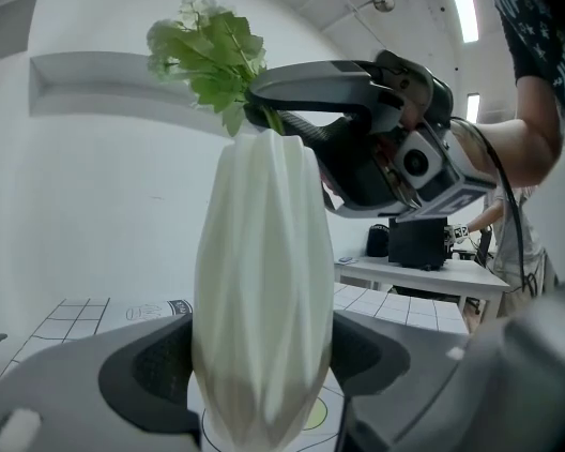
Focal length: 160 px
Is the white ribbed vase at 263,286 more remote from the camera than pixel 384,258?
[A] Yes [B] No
B
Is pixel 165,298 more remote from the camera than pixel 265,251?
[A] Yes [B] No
A
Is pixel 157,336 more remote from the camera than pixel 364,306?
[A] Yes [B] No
B
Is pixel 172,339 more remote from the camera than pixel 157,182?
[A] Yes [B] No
B
